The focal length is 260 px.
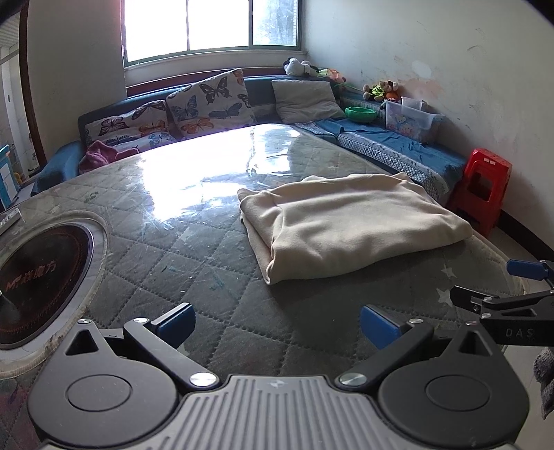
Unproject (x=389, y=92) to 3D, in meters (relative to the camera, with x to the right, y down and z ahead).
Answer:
(0.949, -1.299, 1.794)

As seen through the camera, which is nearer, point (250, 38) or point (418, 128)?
point (418, 128)

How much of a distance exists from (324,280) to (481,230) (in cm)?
172.5

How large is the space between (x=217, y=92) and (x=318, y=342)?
6.258 ft

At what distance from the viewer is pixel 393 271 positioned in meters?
0.23

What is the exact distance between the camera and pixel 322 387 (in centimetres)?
5.8

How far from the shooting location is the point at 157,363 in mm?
68

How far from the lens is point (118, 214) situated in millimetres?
323

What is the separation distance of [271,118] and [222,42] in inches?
49.84

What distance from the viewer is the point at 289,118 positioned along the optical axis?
1.89 m

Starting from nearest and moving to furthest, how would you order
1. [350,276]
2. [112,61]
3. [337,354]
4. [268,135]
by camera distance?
1. [337,354]
2. [350,276]
3. [268,135]
4. [112,61]

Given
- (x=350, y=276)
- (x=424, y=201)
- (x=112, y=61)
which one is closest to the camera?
(x=350, y=276)

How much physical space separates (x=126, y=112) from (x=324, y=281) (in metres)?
1.90

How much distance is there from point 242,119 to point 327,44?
5.111 ft

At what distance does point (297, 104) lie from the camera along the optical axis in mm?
1932

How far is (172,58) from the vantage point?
186.4 cm

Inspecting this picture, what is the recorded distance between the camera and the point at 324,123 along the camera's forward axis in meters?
1.80

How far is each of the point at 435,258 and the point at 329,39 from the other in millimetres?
2942

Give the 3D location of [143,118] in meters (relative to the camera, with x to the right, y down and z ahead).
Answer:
(-0.921, -0.844, 1.423)

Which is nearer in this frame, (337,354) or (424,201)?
(337,354)

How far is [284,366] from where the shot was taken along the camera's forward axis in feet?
0.52

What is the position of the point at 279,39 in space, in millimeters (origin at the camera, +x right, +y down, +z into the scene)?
(2, -2416, 2356)

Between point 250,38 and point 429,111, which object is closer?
point 429,111
